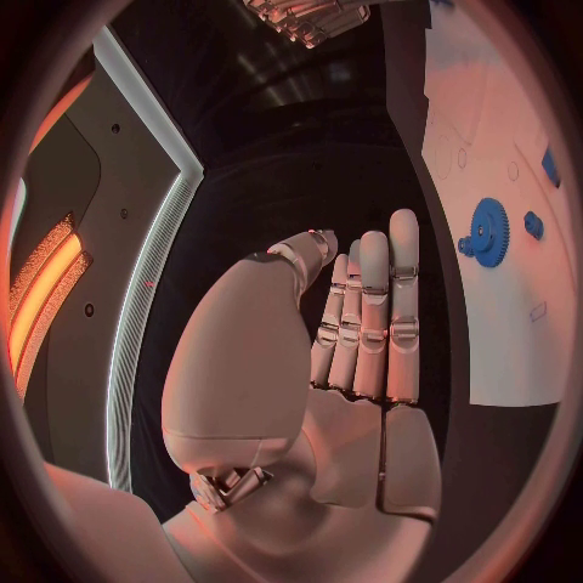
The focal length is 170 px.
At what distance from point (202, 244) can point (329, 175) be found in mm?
941

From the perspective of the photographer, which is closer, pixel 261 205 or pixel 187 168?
pixel 261 205

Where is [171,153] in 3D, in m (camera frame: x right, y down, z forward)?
(-1.327, -1.211, 1.269)

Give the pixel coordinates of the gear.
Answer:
(488, 232)

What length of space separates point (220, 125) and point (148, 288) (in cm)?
138.8

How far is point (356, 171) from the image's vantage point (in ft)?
2.662

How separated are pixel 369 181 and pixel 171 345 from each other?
1.485m

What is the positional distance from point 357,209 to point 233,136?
53.42 inches

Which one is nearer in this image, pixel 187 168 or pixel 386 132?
pixel 386 132

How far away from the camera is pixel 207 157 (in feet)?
4.757

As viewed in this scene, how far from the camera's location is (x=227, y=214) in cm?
106.7

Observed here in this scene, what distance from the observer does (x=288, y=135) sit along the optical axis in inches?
43.25

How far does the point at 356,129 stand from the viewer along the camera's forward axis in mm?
898

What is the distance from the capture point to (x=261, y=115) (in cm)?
110.4

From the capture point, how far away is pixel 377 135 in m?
0.833

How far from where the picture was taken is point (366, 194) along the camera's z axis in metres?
0.755

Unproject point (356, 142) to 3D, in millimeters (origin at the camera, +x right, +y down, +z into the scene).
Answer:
(412, -782, 867)
